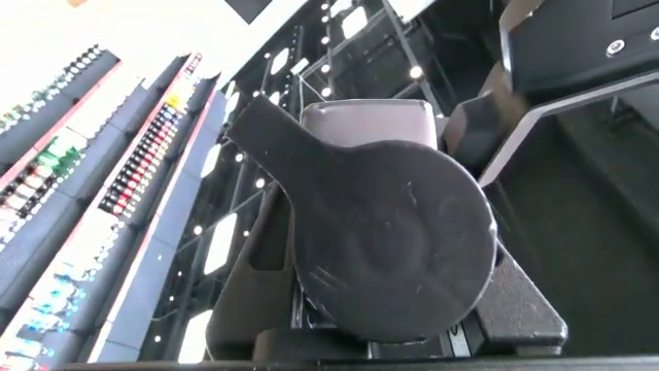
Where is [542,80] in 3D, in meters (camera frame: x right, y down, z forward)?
(0.141, -0.068, 0.221)

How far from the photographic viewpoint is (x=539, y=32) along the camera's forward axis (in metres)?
0.20

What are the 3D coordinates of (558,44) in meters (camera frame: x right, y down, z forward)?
(0.140, -0.085, 0.203)

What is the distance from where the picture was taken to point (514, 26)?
0.20 metres

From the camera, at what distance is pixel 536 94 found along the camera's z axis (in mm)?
224

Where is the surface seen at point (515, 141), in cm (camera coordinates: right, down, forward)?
(13.2, -3.0, 23.7)

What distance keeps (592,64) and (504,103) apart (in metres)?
0.05

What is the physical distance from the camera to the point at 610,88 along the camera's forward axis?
211 millimetres

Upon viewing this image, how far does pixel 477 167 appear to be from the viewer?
0.867 ft

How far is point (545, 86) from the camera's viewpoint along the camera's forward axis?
222mm

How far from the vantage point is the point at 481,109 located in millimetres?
254

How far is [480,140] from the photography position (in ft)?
0.83

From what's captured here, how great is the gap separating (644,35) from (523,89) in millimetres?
66

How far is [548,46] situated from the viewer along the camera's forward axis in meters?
0.20
